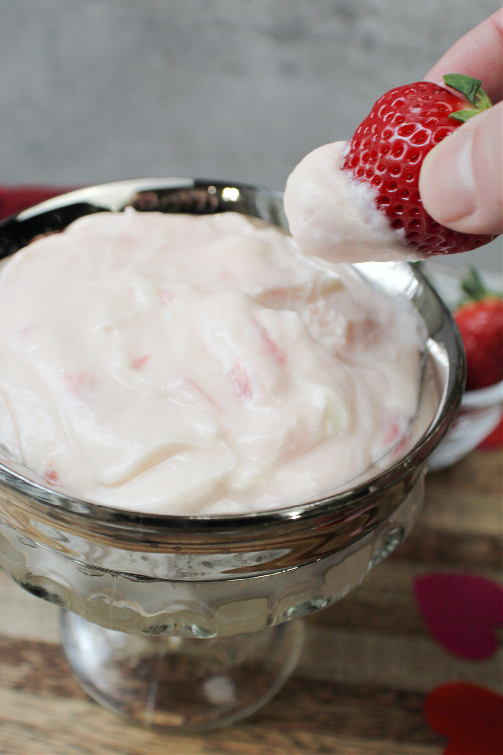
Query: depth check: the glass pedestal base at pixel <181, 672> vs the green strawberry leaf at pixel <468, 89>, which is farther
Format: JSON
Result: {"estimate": "glass pedestal base"}
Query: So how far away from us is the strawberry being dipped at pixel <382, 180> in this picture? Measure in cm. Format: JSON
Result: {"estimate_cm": 21}
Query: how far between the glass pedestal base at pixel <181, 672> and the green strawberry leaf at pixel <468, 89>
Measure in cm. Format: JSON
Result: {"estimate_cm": 16}
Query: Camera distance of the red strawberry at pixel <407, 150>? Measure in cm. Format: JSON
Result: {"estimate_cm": 20}
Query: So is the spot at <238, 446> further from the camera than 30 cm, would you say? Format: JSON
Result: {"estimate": false}
